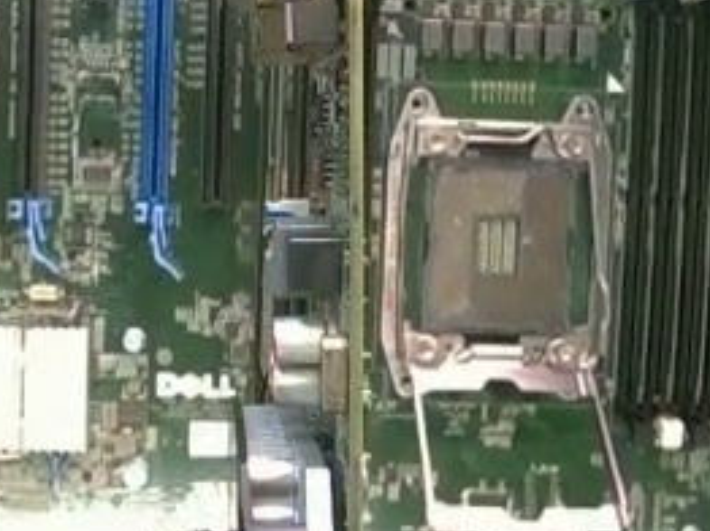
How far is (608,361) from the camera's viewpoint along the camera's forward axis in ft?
1.23

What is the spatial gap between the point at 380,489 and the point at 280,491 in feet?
0.78

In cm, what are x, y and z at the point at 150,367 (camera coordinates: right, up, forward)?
(-6.9, -3.4, 35.4)

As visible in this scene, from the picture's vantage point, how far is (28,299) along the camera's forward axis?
346mm

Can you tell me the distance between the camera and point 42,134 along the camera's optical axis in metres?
0.34

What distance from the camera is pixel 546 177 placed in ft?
1.21

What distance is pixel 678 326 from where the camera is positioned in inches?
14.88

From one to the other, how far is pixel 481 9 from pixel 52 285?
0.557ft

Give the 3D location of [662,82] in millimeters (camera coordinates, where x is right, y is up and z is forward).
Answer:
(103, 62, 372)

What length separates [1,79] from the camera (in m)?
0.34

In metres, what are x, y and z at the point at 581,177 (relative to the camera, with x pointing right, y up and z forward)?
(0.075, 0.030, 0.371)

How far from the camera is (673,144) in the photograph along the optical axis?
37.3 centimetres

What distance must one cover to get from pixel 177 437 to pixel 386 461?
71mm

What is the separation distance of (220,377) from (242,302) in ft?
0.09

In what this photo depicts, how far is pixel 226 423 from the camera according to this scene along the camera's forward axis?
359 mm

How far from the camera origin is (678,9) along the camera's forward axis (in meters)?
0.36
